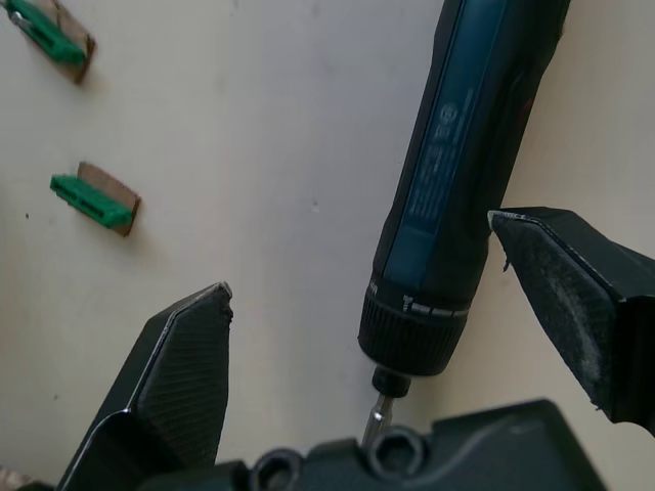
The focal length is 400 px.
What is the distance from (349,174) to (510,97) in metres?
0.065

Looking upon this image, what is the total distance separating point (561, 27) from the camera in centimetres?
12.2

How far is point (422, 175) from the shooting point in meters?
0.131

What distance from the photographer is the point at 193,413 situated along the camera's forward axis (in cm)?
7.5

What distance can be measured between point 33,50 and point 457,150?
0.228 meters

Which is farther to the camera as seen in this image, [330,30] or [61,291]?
[61,291]

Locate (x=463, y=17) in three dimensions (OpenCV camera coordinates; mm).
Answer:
(42, -70, 123)

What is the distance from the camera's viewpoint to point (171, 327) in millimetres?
77

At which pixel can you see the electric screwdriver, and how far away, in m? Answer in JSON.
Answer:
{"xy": [466, 194], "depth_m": 0.127}

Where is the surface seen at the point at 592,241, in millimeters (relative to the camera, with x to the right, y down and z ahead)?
(48, 0, 72)

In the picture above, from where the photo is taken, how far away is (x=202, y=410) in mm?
77

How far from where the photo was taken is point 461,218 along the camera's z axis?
12.9 centimetres

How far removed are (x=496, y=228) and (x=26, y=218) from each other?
0.798 feet

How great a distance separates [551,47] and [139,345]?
0.456 ft

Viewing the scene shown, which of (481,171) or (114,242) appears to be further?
(114,242)

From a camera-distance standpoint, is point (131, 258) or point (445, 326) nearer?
point (445, 326)

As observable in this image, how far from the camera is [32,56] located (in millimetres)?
212

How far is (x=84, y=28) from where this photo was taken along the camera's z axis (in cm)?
20.0
